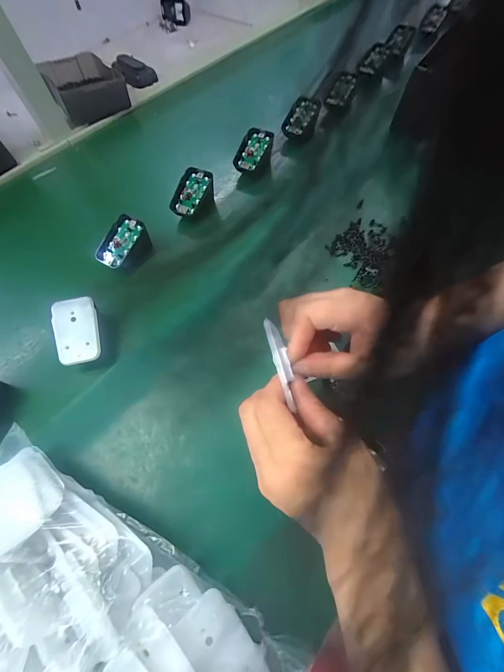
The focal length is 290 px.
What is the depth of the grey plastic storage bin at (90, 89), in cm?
51.9
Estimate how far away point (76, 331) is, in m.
0.299
